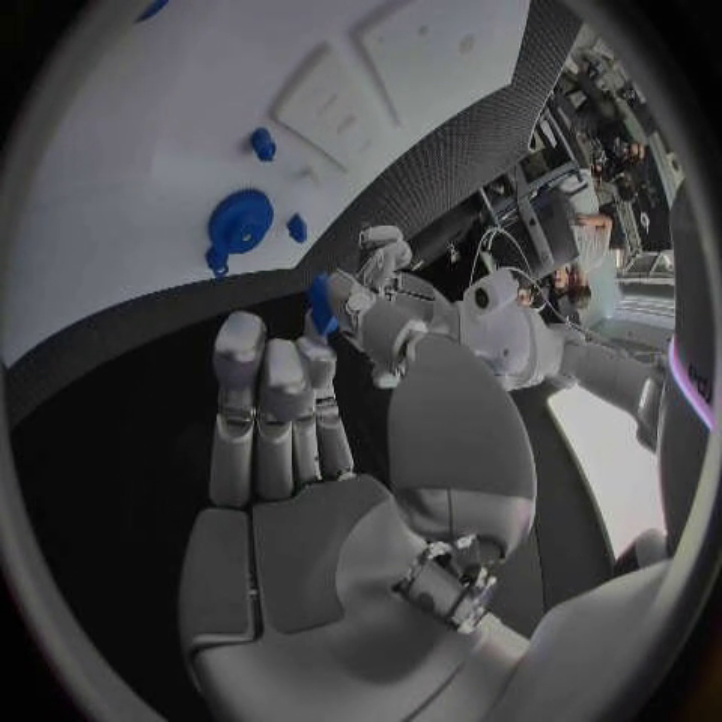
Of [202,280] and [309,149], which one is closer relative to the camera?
[309,149]

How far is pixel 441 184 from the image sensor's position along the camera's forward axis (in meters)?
0.337

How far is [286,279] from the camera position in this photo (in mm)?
355

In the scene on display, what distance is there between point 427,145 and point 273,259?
0.247 m

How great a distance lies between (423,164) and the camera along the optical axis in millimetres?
247

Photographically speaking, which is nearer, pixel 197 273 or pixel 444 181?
pixel 197 273

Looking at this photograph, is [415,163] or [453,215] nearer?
[415,163]

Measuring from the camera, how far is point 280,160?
12.5 cm

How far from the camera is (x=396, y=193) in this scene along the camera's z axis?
0.967 ft

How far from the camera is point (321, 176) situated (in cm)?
17.1

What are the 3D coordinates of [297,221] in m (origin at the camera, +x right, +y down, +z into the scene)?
(-0.065, -0.124, 0.201)

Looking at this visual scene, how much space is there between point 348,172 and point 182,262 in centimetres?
18.5

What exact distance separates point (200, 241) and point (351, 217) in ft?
0.737

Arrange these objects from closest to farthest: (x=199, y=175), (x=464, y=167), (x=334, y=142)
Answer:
(x=199, y=175), (x=334, y=142), (x=464, y=167)

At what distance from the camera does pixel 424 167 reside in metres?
0.255

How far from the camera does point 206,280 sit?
195 mm

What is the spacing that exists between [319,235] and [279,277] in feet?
0.314

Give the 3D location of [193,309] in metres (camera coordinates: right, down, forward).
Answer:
(-0.216, -0.055, 0.216)

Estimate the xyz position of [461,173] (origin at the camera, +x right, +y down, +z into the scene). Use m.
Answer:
(0.220, -0.314, 0.323)

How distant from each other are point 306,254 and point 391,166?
0.572 feet

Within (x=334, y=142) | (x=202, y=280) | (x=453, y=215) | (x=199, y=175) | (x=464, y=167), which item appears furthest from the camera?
(x=453, y=215)

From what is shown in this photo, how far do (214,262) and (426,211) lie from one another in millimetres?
488

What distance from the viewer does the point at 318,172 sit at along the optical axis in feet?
0.533
